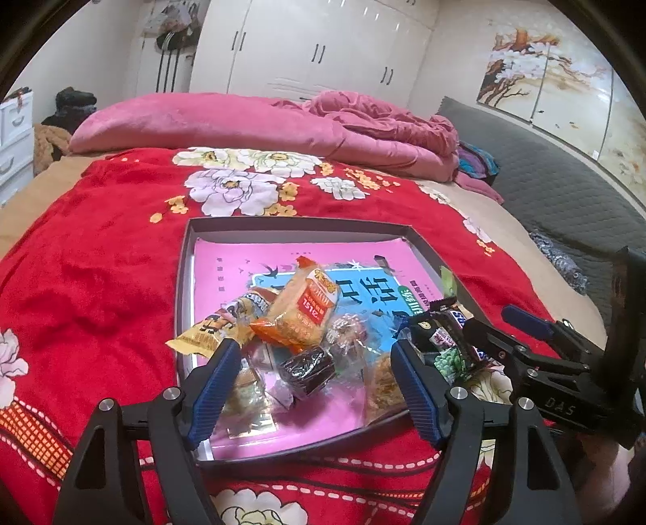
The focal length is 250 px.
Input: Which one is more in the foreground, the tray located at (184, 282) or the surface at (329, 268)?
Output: tray located at (184, 282)
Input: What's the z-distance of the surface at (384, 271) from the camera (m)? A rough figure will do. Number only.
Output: 0.30
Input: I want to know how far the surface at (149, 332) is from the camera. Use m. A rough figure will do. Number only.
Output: 0.16
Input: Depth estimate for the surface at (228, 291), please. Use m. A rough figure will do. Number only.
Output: 0.22
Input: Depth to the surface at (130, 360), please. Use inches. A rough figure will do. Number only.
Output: 6
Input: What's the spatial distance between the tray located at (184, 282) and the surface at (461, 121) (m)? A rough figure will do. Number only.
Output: 2.24
